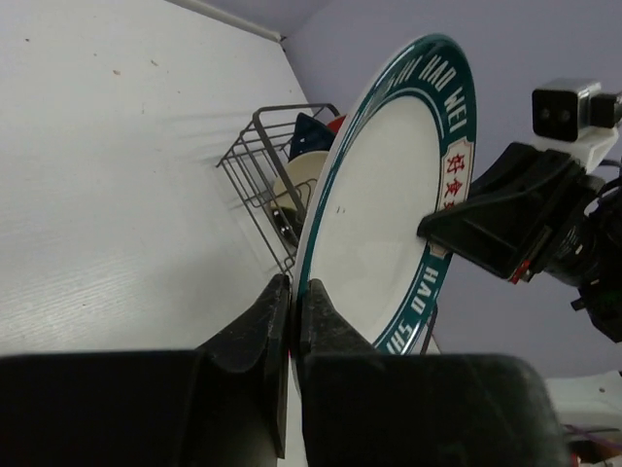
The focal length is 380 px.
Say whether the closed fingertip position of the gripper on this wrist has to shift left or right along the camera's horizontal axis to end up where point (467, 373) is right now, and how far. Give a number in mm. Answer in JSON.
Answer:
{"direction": "right", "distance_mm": 19}

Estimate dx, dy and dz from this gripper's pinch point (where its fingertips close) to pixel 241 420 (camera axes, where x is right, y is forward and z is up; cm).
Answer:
(-0.5, -9.5, -1.0)

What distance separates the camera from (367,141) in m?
0.182

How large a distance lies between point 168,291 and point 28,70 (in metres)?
0.243

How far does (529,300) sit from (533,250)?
1.936 ft

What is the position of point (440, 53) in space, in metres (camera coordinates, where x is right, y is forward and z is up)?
(0.062, 0.183, 0.090)

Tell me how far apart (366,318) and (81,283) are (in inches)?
9.66

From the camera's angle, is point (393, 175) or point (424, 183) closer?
point (393, 175)

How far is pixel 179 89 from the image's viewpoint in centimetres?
51.2

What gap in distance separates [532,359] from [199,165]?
775 mm

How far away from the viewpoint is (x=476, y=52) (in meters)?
0.730

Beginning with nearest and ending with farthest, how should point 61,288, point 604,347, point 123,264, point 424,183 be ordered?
point 424,183
point 61,288
point 123,264
point 604,347

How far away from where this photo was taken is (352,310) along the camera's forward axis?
0.708 feet

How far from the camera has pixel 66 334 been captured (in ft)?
0.975

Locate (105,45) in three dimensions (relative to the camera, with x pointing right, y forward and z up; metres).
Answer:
(-0.242, 0.436, 0.224)

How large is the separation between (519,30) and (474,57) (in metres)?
0.083

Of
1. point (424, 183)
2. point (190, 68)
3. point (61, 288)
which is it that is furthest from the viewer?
point (190, 68)

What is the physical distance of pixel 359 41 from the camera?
82.3 centimetres

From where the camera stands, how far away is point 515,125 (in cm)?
72.9

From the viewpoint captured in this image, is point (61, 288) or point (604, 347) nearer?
point (61, 288)

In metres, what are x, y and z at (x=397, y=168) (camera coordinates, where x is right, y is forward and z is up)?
(0.048, 0.217, 0.040)

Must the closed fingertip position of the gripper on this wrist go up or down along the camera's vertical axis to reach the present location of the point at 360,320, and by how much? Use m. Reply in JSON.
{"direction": "down", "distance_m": 0.032}

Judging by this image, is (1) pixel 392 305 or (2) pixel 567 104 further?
(2) pixel 567 104

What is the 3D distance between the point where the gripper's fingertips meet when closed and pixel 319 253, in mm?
28

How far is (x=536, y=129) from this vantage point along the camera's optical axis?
31.7cm

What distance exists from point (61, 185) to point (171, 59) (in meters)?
0.274

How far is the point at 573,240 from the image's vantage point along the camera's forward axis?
0.991 feet
